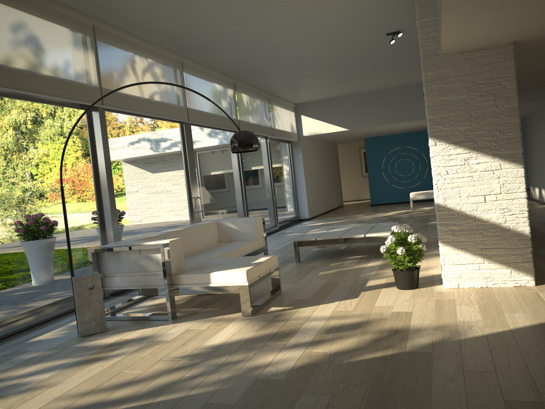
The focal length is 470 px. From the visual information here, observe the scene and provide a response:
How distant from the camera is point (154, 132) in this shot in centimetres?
618

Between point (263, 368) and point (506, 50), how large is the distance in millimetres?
3057

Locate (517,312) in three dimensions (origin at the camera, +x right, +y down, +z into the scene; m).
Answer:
(1.65, 0.77, 3.18)

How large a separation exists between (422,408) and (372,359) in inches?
23.9

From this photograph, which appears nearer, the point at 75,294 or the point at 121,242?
the point at 75,294

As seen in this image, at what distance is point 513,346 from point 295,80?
24.8 feet

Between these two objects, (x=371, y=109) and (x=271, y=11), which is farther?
(x=371, y=109)

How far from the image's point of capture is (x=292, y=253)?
22.8ft

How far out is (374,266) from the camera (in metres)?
5.32

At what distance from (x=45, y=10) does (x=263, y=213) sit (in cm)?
609

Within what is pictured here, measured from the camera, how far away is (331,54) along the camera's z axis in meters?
7.70

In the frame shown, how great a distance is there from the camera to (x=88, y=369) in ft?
9.79

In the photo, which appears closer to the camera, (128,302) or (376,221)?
(128,302)

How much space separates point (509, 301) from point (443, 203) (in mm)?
931

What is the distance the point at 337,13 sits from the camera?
5.82m

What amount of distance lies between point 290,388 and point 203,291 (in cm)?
167

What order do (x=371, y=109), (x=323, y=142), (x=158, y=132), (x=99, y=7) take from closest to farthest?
(x=99, y=7) → (x=158, y=132) → (x=371, y=109) → (x=323, y=142)

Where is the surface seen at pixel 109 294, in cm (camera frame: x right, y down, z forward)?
(-146, 86, 423)

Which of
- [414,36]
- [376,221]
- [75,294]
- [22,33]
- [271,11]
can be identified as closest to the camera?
[75,294]

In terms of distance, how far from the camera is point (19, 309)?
13.5ft

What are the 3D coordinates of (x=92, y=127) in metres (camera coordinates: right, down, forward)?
(-1.97, -0.78, 5.17)

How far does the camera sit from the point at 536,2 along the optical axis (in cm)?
285

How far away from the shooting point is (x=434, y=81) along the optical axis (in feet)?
12.9
